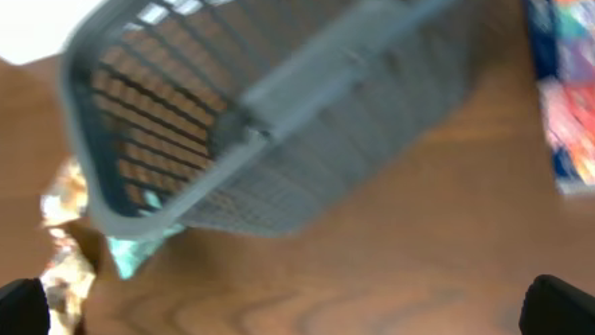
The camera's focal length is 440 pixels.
<question>Check which of point (544, 229) and point (359, 96) is farther from the camera.</question>
<answer>point (544, 229)</answer>
<question>farther from camera: point (24, 163) or point (229, 106)?</question>
<answer>point (24, 163)</answer>
<question>Point (50, 260) — depth (cm)? Round it.</question>
<answer>78</answer>
<question>How far away from the viewer does point (26, 269) sit (cm)? Round it.</question>
<answer>80</answer>
